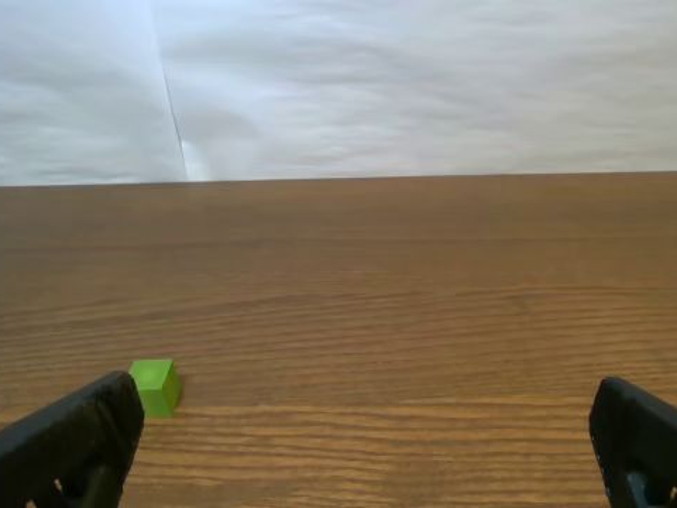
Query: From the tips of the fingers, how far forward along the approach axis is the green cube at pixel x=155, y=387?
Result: Still 5.7 in.
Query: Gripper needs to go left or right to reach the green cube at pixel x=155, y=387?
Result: It's left for the green cube at pixel x=155, y=387.
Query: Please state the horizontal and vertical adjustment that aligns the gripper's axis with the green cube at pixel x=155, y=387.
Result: Shift 5.3 in to the left and 5.4 in down.
